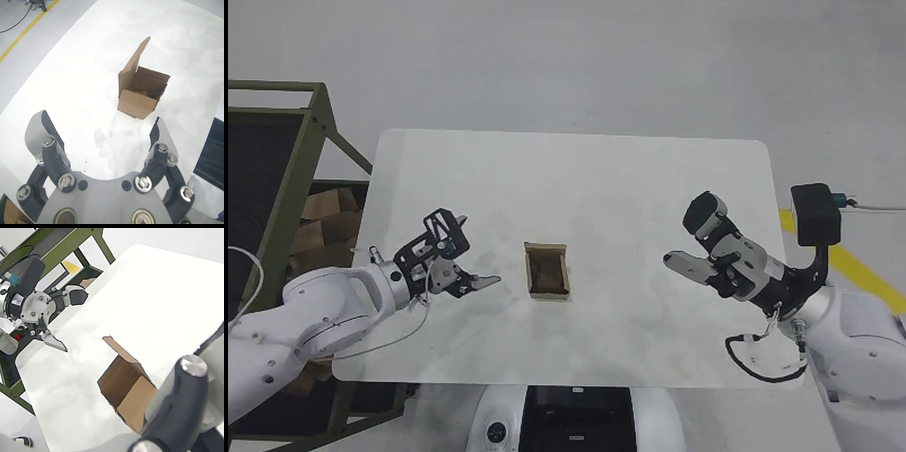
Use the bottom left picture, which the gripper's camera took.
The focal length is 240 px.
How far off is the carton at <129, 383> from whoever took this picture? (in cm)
I'd estimate 48.4 cm.

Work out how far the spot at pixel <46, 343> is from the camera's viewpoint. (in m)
0.448 m from the camera.

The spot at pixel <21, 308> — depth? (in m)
Somewhere near 0.452 m.

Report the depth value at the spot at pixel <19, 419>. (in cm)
152.6 cm, roughly.

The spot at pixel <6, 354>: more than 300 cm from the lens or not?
nope

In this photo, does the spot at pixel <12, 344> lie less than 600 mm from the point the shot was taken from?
nope

